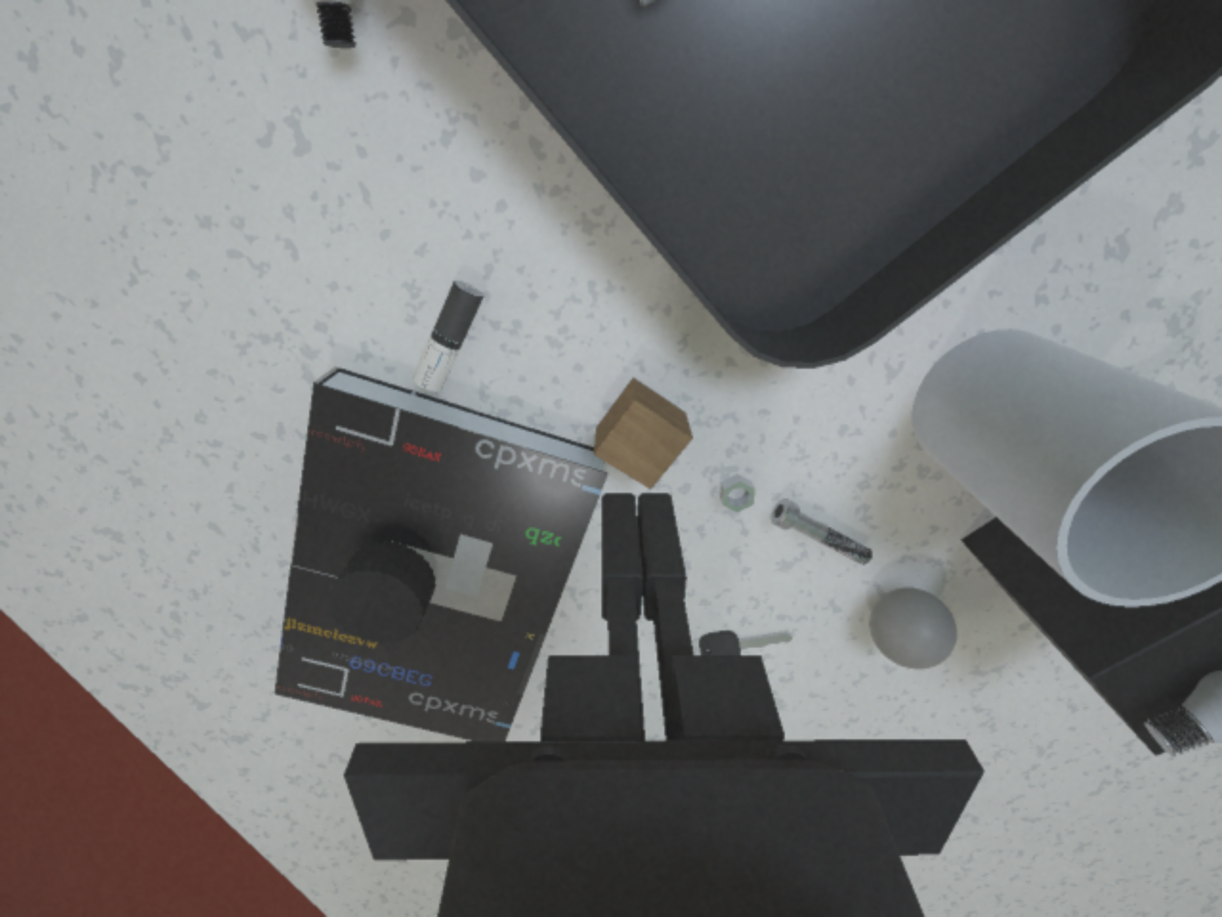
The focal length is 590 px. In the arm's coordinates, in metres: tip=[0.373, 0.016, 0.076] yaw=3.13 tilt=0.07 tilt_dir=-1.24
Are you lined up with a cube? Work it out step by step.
Cube: pixel (642, 434)
Where the gripper would land: (627, 366)
Gap right in the image ≈ 0.006 m
Gap up in the image ≈ -0.021 m
Image right, in the arm's axes = (cos(yaw), sin(yaw)) = (cos(3.13), sin(3.13)) = (-1.000, 0.012)
Image up, in the arm's axes = (-sin(yaw), cos(yaw)) = (-0.012, -1.000)
Move = gap right * image right + gap up * image up = 0.006 * (-1.000, 0.012) + (-0.021) * (-0.012, -1.000) = (-0.006, 0.021) m
New position = tip + move = (0.373, 0.016) + (-0.006, 0.021) = (0.367, 0.037) m
Distance to move = sqrt((-0.006)^2 + 0.021^2) = 0.022 m
Lined up (within 0.02 m)? 0.022 >= 0.02, so no
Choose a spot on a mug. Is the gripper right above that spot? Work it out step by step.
Mug: pixel (1060, 440)
Where the gripper would land: (627, 366)
Gap right in the image ≈ 0.145 m
Gap up in the image ≈ 0.004 m
Image right, in the arm's axes = (cos(yaw), sin(yaw)) = (cos(3.13), sin(3.13)) = (-1.000, 0.012)
Image up, in the arm's axes = (-sin(yaw), cos(yaw)) = (-0.012, -1.000)
Move = gap right * image right + gap up * image up = 0.145 * (-1.000, 0.012) + 0.004 * (-0.012, -1.000) = (-0.145, -0.002) m
New position = tip + move = (0.373, 0.016) + (-0.145, -0.002) = (0.228, 0.014) m
Distance to move = sqrt((-0.145)^2 + (-0.002)^2) = 0.145 m
Lined up (within 0.02 m)? 0.145 >= 0.02, so no
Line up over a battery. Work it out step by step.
Battery: pixel (447, 335)
Where the gripper would land: (627, 366)
Gap right in the image ≈ -0.080 m
Gap up in the image ≈ 0.018 m
Image right, in the arm's axes = (cos(yaw), sin(yaw)) = (cos(3.13), sin(3.13)) = (-1.000, 0.012)
Image up, in the arm's axes = (-sin(yaw), cos(yaw)) = (-0.012, -1.000)
Move = gap right * image right + gap up * image up = -0.080 * (-1.000, 0.012) + 0.018 * (-0.012, -1.000) = (0.080, -0.019) m
New position = tip + move = (0.373, 0.016) + (0.080, -0.019) = (0.453, -0.003) m
Distance to move = sqrt(0.080^2 + (-0.019)^2) = 0.082 m
Already lined up (within 0.02 m)? 0.082 >= 0.02, so no
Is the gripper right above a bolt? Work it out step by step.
Bolt: pixel (818, 530)
Where the gripper would land: (627, 366)
Gap right in the image ≈ 0.101 m
Gap up in the image ≈ -0.083 m
Image right, in the arm's axes = (cos(yaw), sin(yaw)) = (cos(3.13), sin(3.13)) = (-1.000, 0.012)
Image up, in the arm's axes = (-sin(yaw), cos(yaw)) = (-0.012, -1.000)
Move = gap right * image right + gap up * image up = 0.101 * (-1.000, 0.012) + (-0.083) * (-0.012, -1.000) = (-0.100, 0.084) m
New position = tip + move = (0.373, 0.016) + (-0.100, 0.084) = (0.273, 0.100) m
Distance to move = sqrt((-0.100)^2 + 0.084^2) = 0.131 m
Lined up (within 0.02 m)? 0.131 >= 0.02, so no
